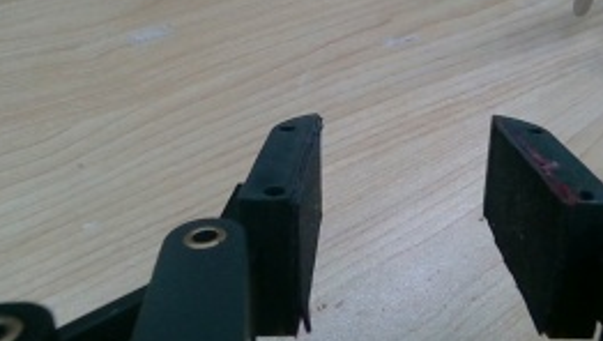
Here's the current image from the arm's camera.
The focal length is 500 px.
Input: How far away from the viewer does the spot at pixel (169, 127) sit? Report lengths in inches. Roughly is fine. Digits only.
Output: 8
Input: I'm trying to figure out how much farther back the spot at pixel (238, 167) is than the spot at pixel (272, 326). Any idea? Report lengths in inches. Roughly is fine. Digits only.
Output: 4
Input: Identify the one closer to the camera: the spot at pixel (31, 268) or the spot at pixel (125, 70).
Output: spot at pixel (31, 268)
Input: Is the spot at pixel (454, 169) set back farther from the camera than the spot at pixel (288, 79)? Return a boolean.
Output: False
Input: Between the spot at pixel (454, 169) and the spot at pixel (125, 70), how far is it? Report lengths in inches. Roughly is fine. Digits only.
Output: 6
